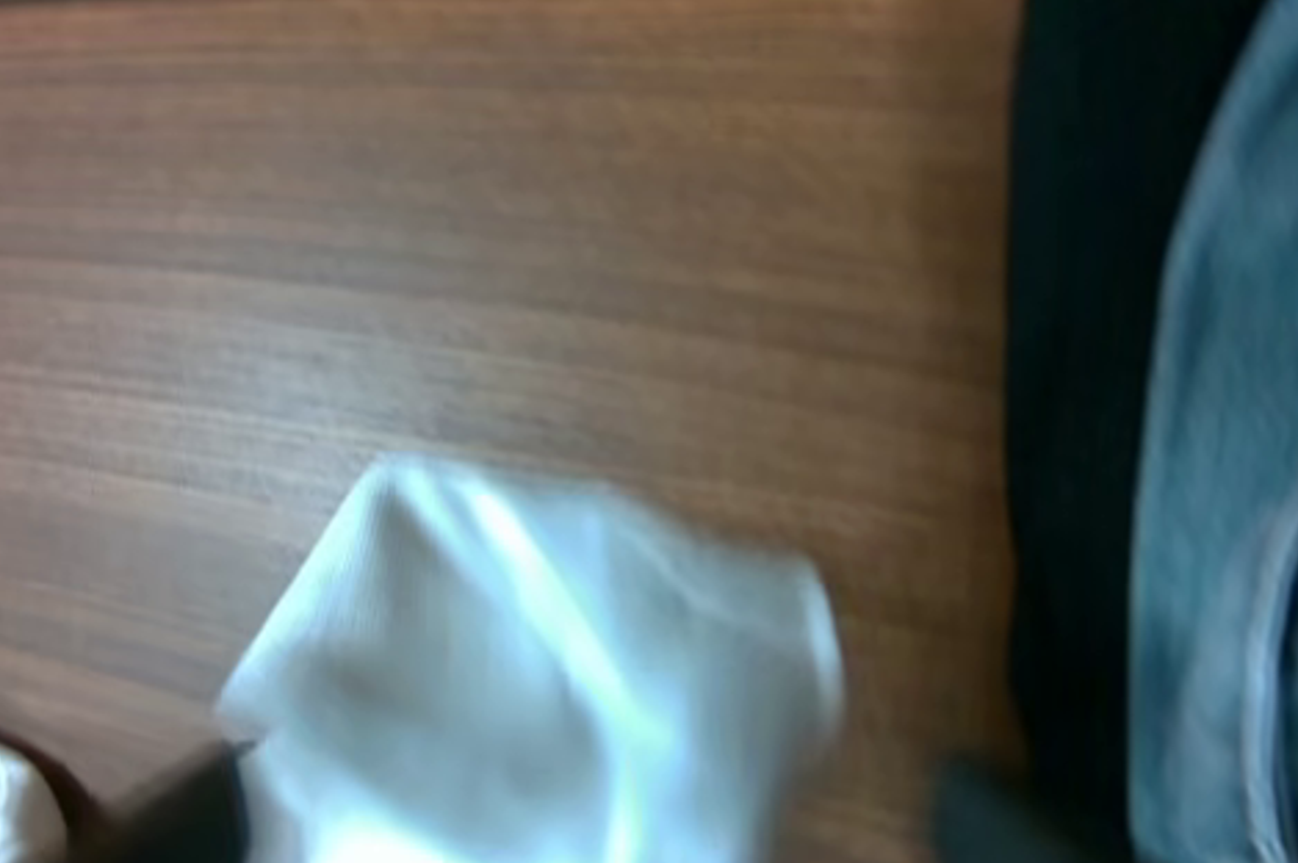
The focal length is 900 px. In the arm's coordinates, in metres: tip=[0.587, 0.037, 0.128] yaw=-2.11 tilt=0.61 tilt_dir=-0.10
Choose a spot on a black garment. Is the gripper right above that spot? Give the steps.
Black garment: pixel (1138, 29)
Where the gripper would land: (764, 660)
Gap right in the image ~ 0.080 m
Gap up in the image ~ 0.129 m
Image right, in the arm's axes = (cos(yaw), sin(yaw)) = (cos(-2.11), sin(-2.11)) = (-0.513, -0.858)
Image up, in the arm's axes = (-sin(yaw), cos(yaw)) = (0.858, -0.513)
Move = gap right * image right + gap up * image up = 0.080 * (-0.513, -0.858) + 0.129 * (0.858, -0.513) = (0.070, -0.135) m
Goal = tip + move = (0.587, 0.037) + (0.070, -0.135) = (0.657, -0.098) m
Length of the move = sqrt(0.070**2 + (-0.135)**2) = 0.152 m
Lined up (within 0.02 m)? 0.152 >= 0.02, so no
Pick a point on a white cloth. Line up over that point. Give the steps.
White cloth: pixel (538, 681)
Where the gripper would land: (764, 660)
Gap right in the image ~ -0.060 m
Gap up in the image ~ -0.008 m
Image right, in the arm's axes = (cos(yaw), sin(yaw)) = (cos(-2.11), sin(-2.11)) = (-0.513, -0.858)
Image up, in the arm's axes = (-sin(yaw), cos(yaw)) = (0.858, -0.513)
Move = gap right * image right + gap up * image up = -0.060 * (-0.513, -0.858) + (-0.008) * (0.858, -0.513) = (0.024, 0.056) m
Goal = tip + move = (0.587, 0.037) + (0.024, 0.056) = (0.611, 0.093) m
Length of the move = sqrt(0.024**2 + 0.056**2) = 0.061 m
Lined up before the move (within 0.02 m)? 0.061 >= 0.02, so no
